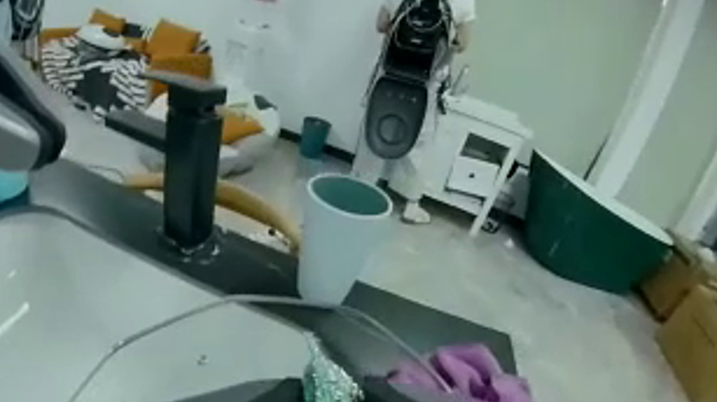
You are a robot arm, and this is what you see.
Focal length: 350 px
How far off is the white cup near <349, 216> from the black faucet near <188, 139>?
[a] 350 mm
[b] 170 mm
b
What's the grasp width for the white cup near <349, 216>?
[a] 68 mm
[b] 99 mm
a
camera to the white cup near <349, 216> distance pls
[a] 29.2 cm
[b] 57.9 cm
a
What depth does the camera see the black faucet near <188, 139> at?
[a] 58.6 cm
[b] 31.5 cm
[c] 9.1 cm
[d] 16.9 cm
b
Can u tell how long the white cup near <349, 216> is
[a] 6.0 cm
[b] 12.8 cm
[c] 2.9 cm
b
